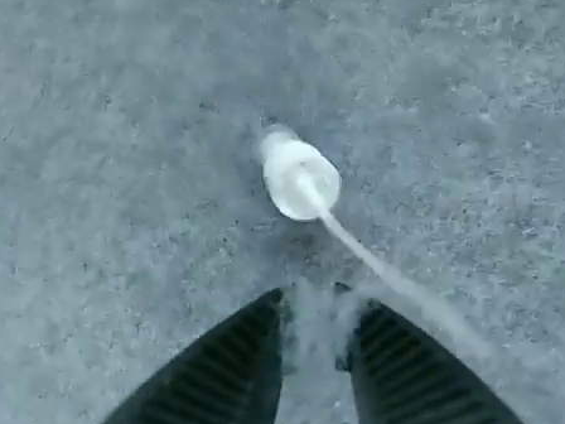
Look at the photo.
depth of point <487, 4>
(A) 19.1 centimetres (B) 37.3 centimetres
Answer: A
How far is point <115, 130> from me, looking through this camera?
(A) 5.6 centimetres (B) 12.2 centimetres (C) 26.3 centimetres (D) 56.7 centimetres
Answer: C
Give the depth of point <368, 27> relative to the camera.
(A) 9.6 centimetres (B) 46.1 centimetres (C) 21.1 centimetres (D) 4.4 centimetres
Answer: C
